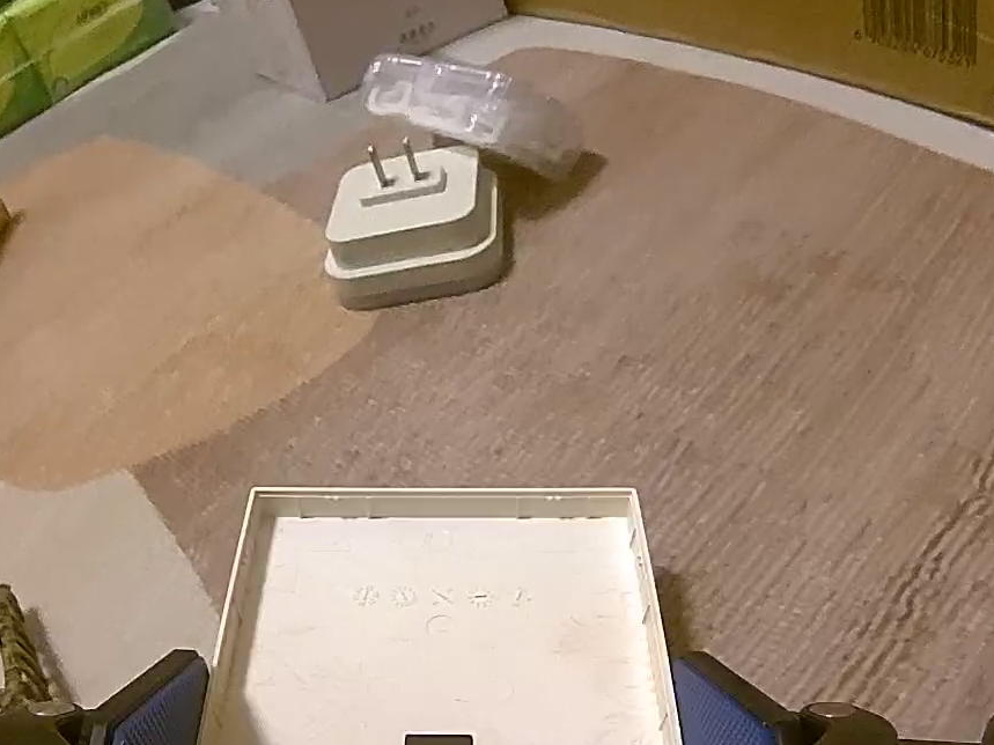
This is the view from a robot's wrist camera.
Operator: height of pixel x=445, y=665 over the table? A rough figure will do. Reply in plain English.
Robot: It's 2 inches up.
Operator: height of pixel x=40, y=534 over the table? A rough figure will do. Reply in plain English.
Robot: Its height is 0 inches.
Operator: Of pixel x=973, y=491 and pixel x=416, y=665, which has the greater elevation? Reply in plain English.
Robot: It's pixel x=416, y=665.
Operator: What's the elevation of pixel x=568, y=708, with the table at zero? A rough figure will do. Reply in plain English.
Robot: Its height is 2 inches.
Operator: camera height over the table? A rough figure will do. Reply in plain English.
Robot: The camera is at 7 inches.
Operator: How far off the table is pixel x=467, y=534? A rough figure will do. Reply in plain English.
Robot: It's 2 inches up.
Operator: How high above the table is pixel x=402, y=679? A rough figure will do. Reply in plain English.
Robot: Its height is 2 inches.
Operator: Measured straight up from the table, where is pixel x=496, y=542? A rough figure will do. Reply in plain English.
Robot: Its height is 2 inches.
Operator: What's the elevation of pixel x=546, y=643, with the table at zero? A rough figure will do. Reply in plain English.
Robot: Its height is 2 inches.
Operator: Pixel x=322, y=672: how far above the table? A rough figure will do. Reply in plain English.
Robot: Its height is 2 inches.
